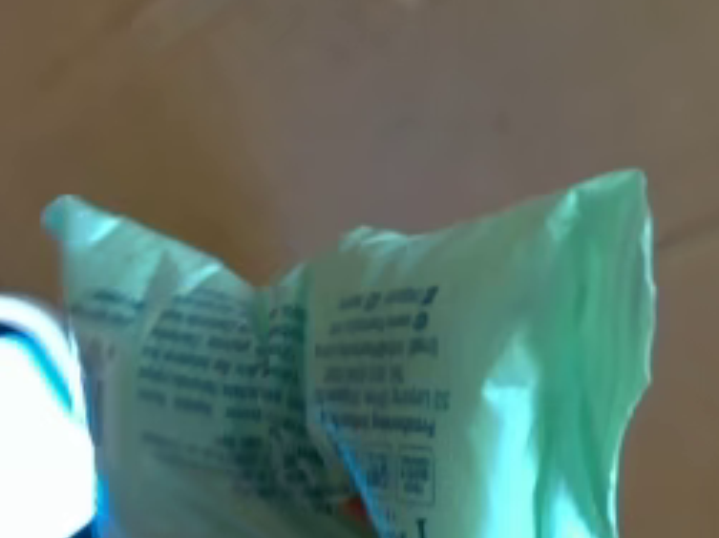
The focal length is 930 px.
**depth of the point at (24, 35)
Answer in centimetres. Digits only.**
34.9

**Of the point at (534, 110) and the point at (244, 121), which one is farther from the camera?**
point at (244, 121)

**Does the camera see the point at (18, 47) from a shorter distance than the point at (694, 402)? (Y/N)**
N

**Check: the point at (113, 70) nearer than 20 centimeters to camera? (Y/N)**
N

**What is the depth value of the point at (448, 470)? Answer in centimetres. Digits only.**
7.5

